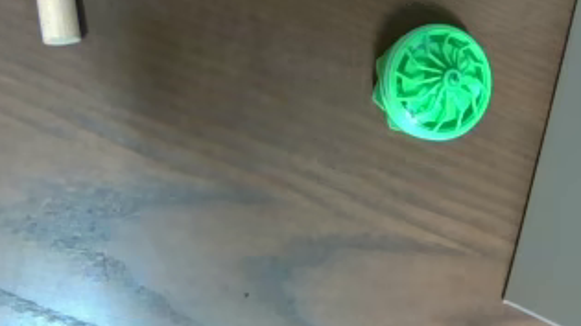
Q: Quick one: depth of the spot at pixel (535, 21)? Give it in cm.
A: 30.4 cm
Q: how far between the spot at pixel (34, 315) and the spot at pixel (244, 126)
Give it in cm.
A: 12.4 cm
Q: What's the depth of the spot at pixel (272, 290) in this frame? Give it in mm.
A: 281 mm
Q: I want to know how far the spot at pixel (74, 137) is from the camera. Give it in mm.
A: 260 mm
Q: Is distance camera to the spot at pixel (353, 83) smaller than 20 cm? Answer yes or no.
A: no
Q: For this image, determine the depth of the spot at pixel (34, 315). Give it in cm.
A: 25.9 cm
